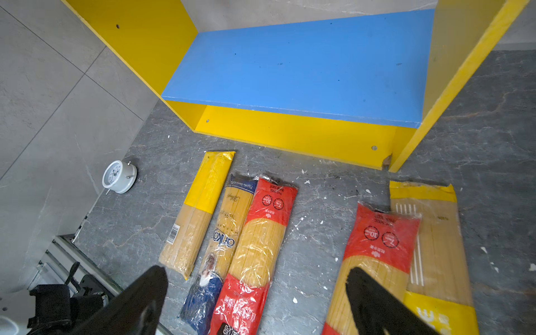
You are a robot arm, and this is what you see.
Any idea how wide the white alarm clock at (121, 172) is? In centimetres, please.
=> Something like 9.7 centimetres.
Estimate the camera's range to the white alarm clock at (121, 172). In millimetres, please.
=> Maybe 530 millimetres.
